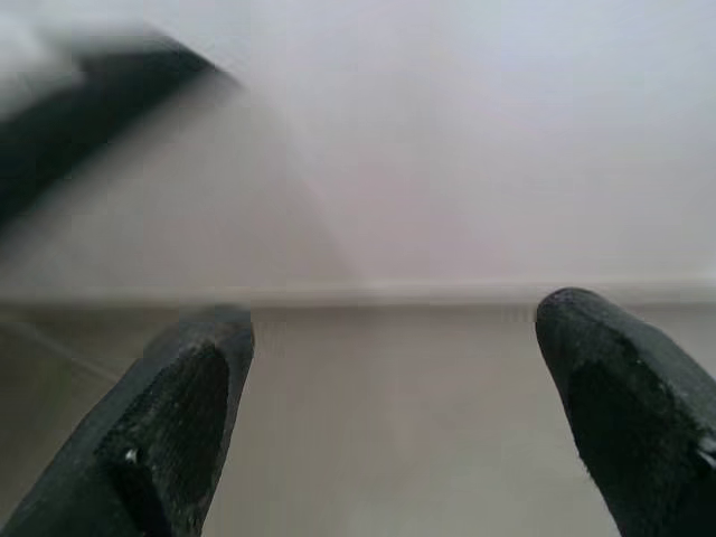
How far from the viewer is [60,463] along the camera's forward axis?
0.060 metres

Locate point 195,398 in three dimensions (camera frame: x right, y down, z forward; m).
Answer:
(-0.026, 0.022, 0.073)

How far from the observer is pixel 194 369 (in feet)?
0.243

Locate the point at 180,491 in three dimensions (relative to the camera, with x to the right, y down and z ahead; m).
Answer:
(-0.027, 0.034, 0.068)

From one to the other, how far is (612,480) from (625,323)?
2.6cm

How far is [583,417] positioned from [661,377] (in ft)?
0.064

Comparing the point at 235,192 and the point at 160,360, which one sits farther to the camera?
the point at 235,192

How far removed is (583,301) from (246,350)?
0.070m

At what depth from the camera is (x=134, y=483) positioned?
5.9 cm

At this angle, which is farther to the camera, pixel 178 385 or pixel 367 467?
pixel 367 467

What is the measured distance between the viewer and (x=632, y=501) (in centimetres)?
6.9

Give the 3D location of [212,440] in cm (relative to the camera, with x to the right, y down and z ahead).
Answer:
(-2.5, 3.0, 7.8)

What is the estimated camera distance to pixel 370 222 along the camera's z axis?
896 mm

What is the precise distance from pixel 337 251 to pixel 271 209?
0.523 feet

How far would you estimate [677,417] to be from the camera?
0.201 ft

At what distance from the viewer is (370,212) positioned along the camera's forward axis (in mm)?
882

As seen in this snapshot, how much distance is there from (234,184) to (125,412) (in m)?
0.839

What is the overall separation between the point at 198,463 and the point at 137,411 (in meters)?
0.017

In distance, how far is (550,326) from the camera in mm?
94

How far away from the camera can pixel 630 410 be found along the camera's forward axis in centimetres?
7.0
